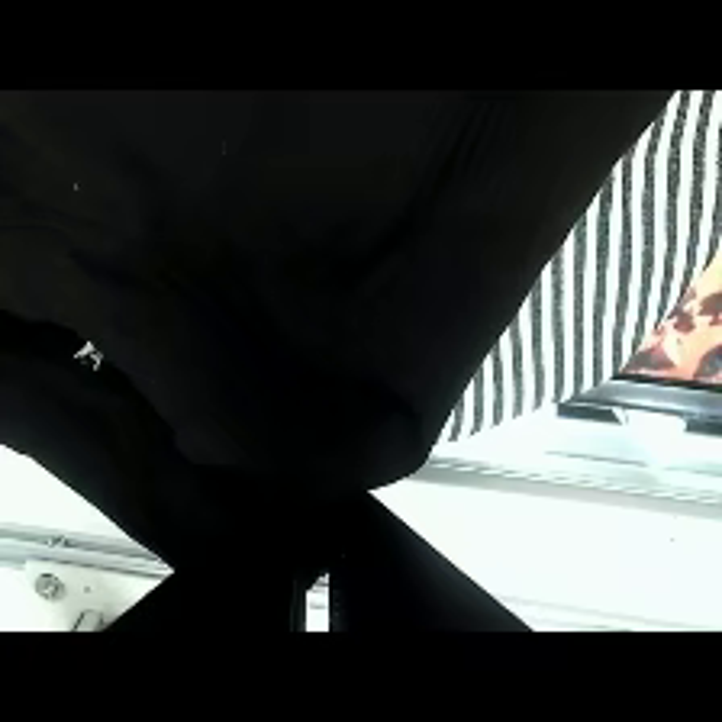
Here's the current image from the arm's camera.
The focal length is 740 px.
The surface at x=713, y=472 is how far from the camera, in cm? Roughly 36.4 centimeters.
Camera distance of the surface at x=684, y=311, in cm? I'd say 32.3 centimeters.
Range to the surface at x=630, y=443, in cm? That's 36.3 centimeters.
